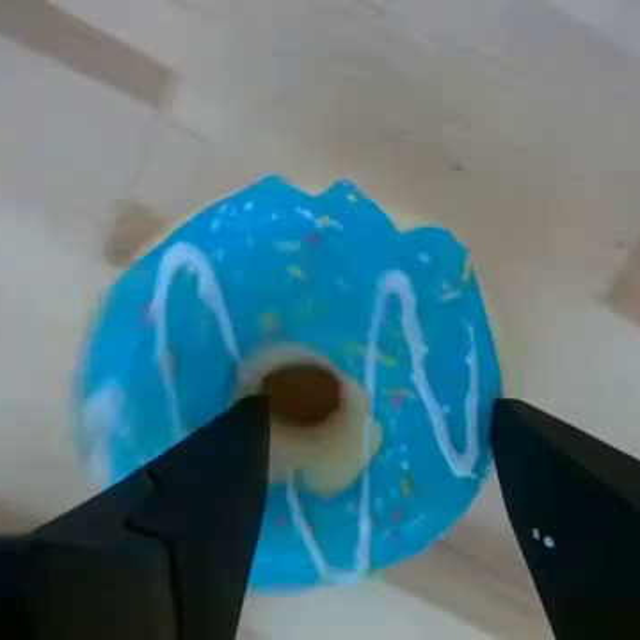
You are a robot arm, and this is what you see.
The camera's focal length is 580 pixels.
Sideways, where's the blue-iced donut compared to the fingertips? I need it in cm. Round it. Spell it out.
left two centimetres
Work out whether, in its camera frame, the gripper shifts up or down to point straight at the blue-iced donut.
up
Please tell me the depth of the blue-iced donut as seen from the camera. I need it in cm. Round it. Spell it out.
ten centimetres
